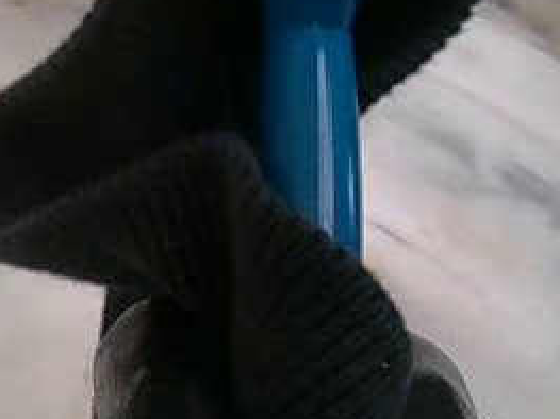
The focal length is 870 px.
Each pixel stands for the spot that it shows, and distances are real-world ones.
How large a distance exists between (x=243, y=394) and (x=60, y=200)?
3.2cm

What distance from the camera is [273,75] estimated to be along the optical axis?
0.08 meters

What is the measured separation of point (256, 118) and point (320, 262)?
2.8 cm

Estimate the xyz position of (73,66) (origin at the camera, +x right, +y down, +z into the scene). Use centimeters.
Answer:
(-2.2, -1.5, 8.9)

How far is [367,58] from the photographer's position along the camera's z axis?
3.88 inches

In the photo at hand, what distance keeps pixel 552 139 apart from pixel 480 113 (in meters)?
0.08

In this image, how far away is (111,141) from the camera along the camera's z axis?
0.09m

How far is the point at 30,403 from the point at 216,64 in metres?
0.71

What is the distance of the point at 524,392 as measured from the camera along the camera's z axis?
0.81 m

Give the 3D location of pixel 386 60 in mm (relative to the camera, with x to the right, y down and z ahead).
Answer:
(11, -16, 99)

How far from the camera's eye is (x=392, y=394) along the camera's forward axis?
0.06 meters

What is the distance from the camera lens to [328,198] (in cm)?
7.8

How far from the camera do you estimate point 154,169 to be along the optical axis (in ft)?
0.25

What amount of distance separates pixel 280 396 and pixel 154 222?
2.2 centimetres

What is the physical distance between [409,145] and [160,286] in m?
0.89

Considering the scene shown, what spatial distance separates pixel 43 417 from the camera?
0.74 m

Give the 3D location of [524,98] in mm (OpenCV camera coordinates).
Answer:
(268, -121, 996)

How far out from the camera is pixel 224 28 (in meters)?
0.09
